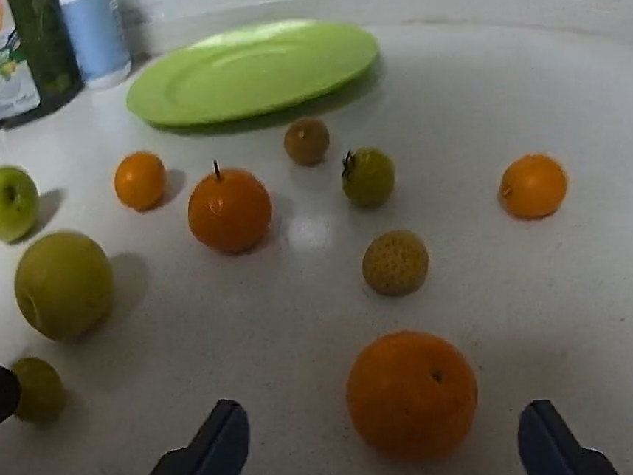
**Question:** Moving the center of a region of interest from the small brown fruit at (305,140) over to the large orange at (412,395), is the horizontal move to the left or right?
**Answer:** right

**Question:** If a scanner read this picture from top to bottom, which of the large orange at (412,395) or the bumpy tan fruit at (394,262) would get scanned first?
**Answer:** the bumpy tan fruit

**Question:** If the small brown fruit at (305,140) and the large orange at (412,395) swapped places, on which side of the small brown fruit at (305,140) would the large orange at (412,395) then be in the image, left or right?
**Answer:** left

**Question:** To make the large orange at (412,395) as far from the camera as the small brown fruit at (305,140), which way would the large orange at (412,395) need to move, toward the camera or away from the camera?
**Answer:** away from the camera

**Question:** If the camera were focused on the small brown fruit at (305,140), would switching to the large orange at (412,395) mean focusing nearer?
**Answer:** yes

